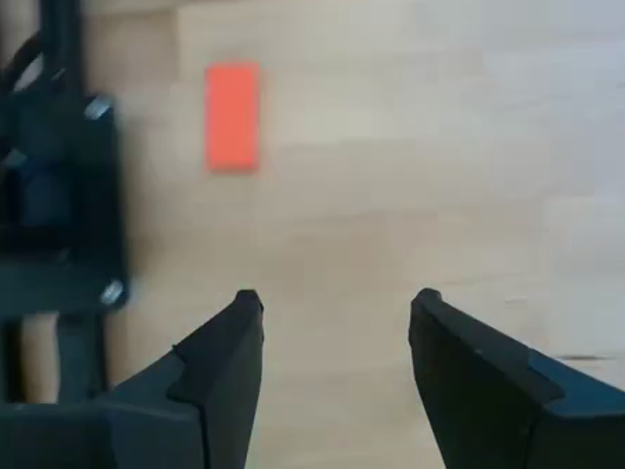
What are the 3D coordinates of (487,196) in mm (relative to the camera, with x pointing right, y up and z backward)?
(107, 24, -284)

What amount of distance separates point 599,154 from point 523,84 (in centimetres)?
6.3

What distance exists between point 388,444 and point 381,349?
59mm

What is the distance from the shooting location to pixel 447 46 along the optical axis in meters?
0.28

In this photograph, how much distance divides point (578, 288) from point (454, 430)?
253 mm

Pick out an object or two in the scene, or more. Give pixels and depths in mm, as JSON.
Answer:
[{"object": "red block", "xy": [233, 113], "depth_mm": 265}]

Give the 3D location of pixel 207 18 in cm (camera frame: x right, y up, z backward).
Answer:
(-6.6, 13.4, -27.6)

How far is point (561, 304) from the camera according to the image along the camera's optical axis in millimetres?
285

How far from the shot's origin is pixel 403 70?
282mm

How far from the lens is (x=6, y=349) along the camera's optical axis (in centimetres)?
25.1

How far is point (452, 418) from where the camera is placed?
75 millimetres

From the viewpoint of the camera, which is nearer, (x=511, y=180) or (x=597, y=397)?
(x=597, y=397)

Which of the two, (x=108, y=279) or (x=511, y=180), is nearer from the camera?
(x=108, y=279)

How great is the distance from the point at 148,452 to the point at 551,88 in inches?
12.38

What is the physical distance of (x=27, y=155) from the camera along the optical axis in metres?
0.24

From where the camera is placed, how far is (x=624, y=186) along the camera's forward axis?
288 mm

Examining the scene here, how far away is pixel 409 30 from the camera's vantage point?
28.2cm

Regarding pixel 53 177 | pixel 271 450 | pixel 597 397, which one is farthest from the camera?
pixel 271 450
